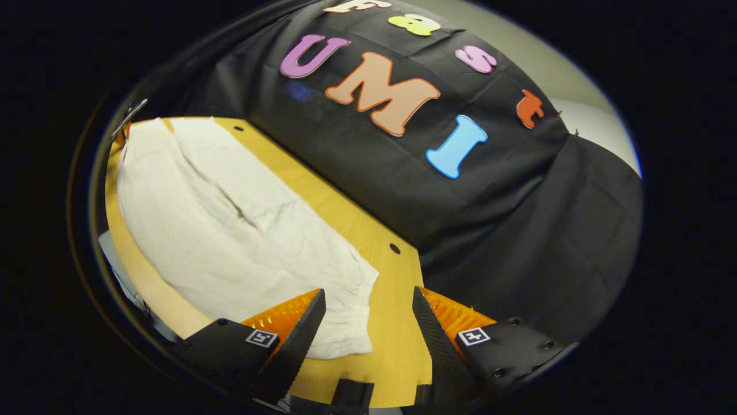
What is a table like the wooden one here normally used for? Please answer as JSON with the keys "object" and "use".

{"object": "wooden table", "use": "holding things up at a convenient height for working or eating"}

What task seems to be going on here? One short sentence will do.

The gripper seems to be about to handle or fold a pale piece of cloth on the table.

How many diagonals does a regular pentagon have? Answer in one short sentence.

A regular pentagon has five diagonals.

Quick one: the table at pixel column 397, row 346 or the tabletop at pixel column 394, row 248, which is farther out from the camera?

The tabletop, by depth.

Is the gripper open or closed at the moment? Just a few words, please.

It's open.

